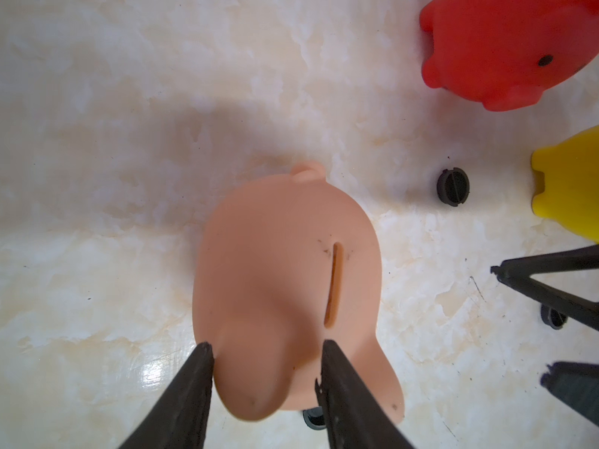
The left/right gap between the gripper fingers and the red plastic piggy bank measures 16.7 cm right.
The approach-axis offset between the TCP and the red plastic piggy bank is 13.9 cm.
